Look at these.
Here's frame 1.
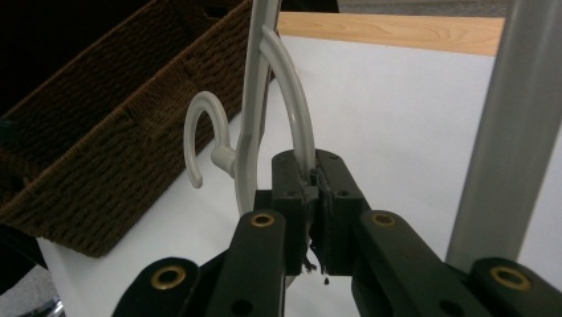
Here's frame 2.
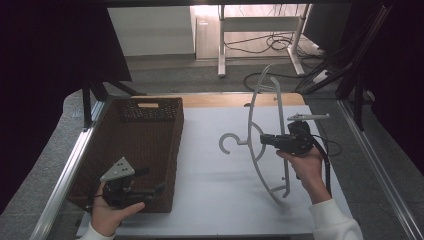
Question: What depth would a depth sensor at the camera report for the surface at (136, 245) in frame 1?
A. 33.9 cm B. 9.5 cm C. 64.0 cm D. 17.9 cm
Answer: A

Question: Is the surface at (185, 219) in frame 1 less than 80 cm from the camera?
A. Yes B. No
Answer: A

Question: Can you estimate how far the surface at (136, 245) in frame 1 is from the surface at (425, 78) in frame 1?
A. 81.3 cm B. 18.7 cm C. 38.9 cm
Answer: C

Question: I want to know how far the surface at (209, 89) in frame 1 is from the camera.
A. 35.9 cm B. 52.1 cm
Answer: A

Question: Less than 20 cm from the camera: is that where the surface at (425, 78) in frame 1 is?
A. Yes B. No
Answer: B

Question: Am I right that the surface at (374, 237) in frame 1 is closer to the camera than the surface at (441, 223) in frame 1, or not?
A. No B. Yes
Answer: B

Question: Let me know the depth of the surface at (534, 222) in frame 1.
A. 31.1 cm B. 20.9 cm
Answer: B

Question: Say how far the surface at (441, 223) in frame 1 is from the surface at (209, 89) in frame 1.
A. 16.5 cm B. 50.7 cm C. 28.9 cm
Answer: C

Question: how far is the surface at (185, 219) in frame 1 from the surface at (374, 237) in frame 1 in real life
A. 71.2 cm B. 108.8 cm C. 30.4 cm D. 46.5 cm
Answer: C

